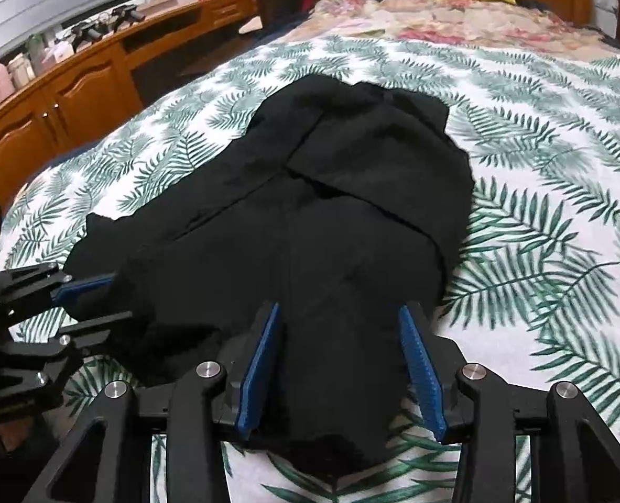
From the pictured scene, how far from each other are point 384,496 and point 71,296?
214 mm

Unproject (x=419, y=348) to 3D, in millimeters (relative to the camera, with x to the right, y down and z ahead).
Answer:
(33, 30, 92)

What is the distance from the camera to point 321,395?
124 mm

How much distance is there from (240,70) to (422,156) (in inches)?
27.61

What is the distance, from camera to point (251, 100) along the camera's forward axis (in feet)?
1.796

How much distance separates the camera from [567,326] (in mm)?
166

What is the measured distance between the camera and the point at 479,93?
0.433 meters

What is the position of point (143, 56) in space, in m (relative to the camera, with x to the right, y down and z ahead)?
(-0.739, -0.810, 1.066)

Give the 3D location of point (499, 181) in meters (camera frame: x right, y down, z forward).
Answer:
(0.193, -0.069, 0.285)

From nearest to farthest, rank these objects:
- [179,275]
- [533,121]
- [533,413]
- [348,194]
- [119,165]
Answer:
1. [533,413]
2. [179,275]
3. [348,194]
4. [533,121]
5. [119,165]

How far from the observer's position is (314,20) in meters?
1.130

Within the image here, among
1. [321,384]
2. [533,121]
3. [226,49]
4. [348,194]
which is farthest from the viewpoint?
[226,49]

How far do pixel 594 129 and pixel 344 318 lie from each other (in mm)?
482

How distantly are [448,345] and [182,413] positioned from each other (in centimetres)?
7.8

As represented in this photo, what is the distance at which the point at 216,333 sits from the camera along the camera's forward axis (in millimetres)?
149

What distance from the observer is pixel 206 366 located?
0.277ft

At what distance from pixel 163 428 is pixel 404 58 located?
0.741 metres

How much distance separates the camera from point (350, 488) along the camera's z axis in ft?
0.430

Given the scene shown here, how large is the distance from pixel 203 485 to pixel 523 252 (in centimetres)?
26.2

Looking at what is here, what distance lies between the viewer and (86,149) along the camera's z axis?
1.961 ft

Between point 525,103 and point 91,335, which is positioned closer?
point 91,335

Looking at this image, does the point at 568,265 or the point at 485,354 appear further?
the point at 568,265

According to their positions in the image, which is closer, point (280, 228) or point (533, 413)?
point (533, 413)
